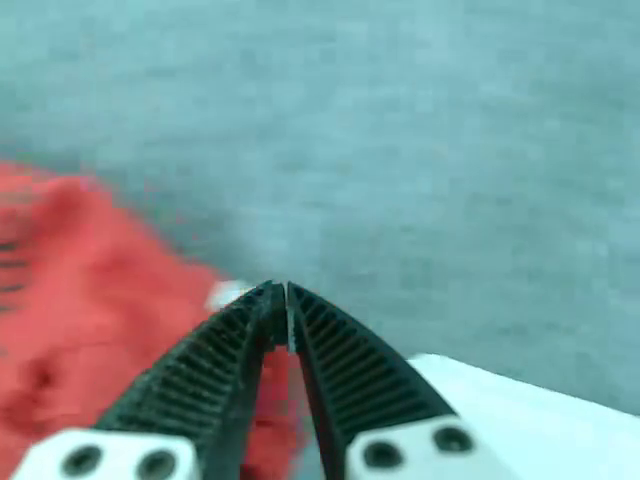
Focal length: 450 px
Comparing how far the point at (476, 103) and the point at (64, 283) are from the camera, the nearer is the point at (64, 283).
The point at (499, 424) lies at roughly 161 millimetres from the camera.
In this image, the depth of the point at (319, 40) is roughly 148 millimetres.
The distance from the camera to the point at (627, 407) is 181 millimetres.
The Euclidean distance from the point at (499, 424) to the point at (319, 40) measures 146 millimetres.
The distance of the point at (476, 103) from the point at (565, 257) is about 67 millimetres.
The point at (565, 257) appears at a camera distance of 170 millimetres.
